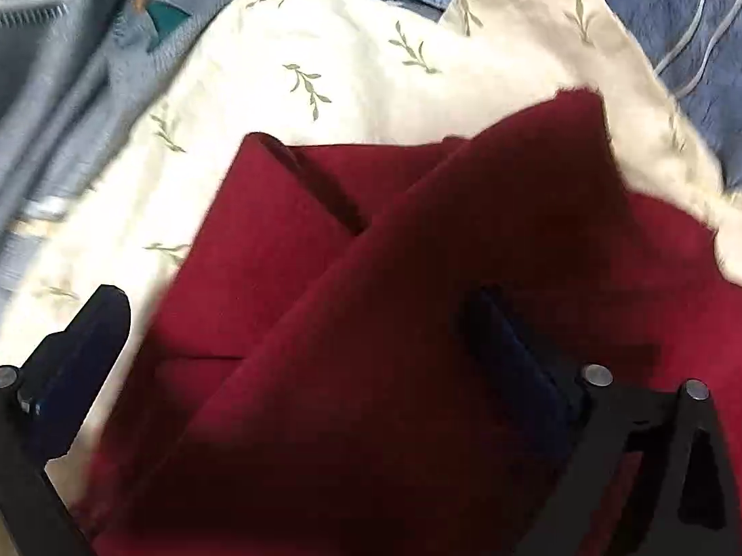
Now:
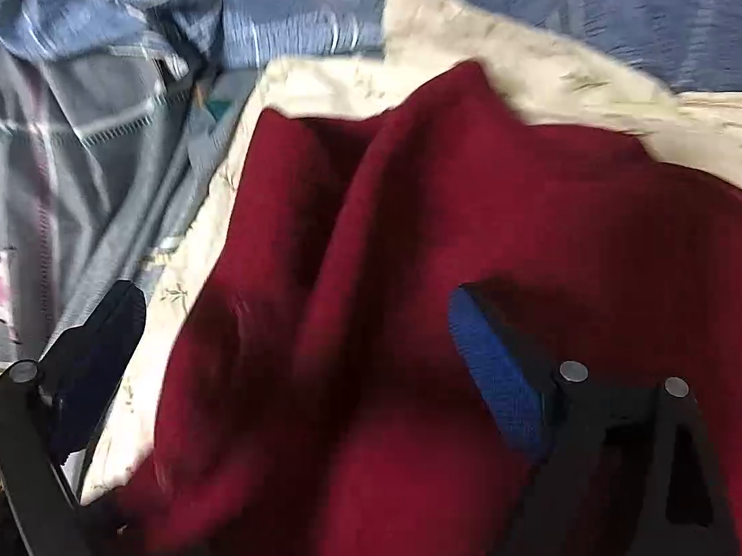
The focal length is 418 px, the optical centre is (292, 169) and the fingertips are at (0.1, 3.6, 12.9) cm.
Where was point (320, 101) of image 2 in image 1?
[337, 48]
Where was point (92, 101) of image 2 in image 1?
out of view
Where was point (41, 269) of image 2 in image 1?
out of view
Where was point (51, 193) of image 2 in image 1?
out of view
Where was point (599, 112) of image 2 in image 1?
[683, 191]
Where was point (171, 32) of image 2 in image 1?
out of view
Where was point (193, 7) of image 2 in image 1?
out of view
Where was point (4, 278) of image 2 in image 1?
out of view
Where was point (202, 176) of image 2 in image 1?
[124, 112]
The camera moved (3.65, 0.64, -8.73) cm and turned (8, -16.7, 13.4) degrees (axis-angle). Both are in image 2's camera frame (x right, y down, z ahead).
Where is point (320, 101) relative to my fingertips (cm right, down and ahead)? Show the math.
In image 1: (337, 48)
Lens distortion: small
Without the rotation = (337, 48) rotated by (-8, 16.7, -13.4) degrees = (439, 81)
Parallax in x = 439 − 320 = 119 px
Pixels from centre = 439 − 292 = 147 px
Depth = (focal length × move right − pixels from centre × move ahead) ÷ parallax = (418 × 3.65 − 147 × (-8.73)) ÷ 119 = (1525.7 − (-1283.31)) ÷ 119 = 2809.01 ÷ 119 = 23.6 cm
Right of the camera = (x − centre x) × depth ÷ focal length = (320 − 292) × 23.6 ÷ 418 = 1.6 cm
Down from the camera = (y − centre y) × depth ÷ focal length = (101 − 169) × 23.6 ÷ 418 = -3.8 cm
From the fingertips = (right, down, depth) − fingertips = (1.6, -3.8, 23.6) − (0.1, 3.6, 12.9) = (1.5, -7.4, 10.7) cm
Is that point where the fingertips would close? no
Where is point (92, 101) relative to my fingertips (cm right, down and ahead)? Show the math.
In image 1: out of view, so can't triangulate
Estimated depth ≈ 30.1 cm
Right of the camera ≈ -15.9 cm
Down from the camera ≈ -5.3 cm
From the fingertips = (right, down, depth) − fingertips = (-15.9, -5.3, 30.1) − (0.1, 3.6, 12.9) = (-16.0, -8.9, 17.2) cm
Is that point where the fingertips would close? no
